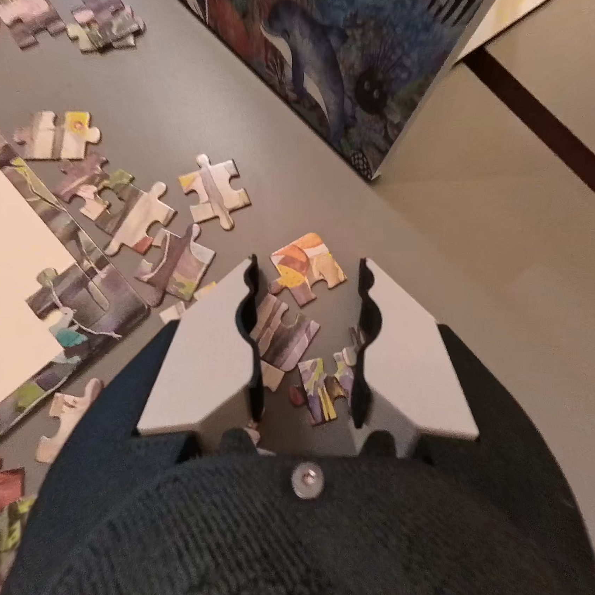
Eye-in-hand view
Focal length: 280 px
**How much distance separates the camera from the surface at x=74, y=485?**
roughly 2.2 inches

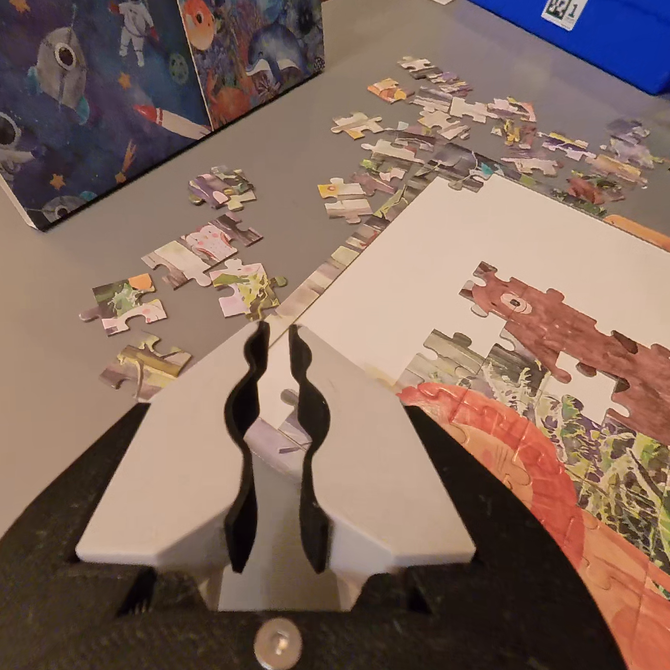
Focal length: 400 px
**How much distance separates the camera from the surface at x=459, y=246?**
roughly 11.1 inches

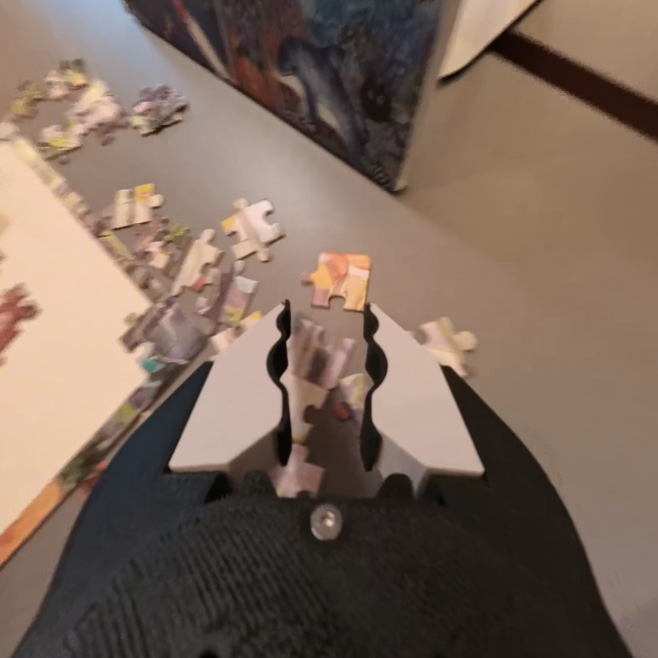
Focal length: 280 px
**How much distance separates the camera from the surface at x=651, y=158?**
roughly 5.7 inches

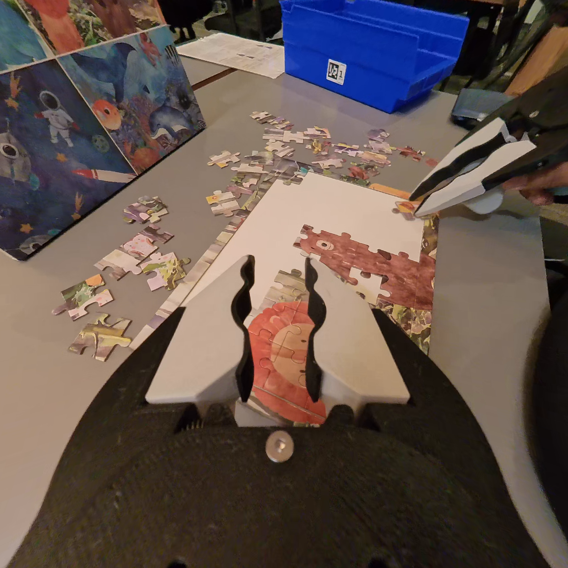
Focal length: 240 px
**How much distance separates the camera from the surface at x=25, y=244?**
roughly 8.5 inches

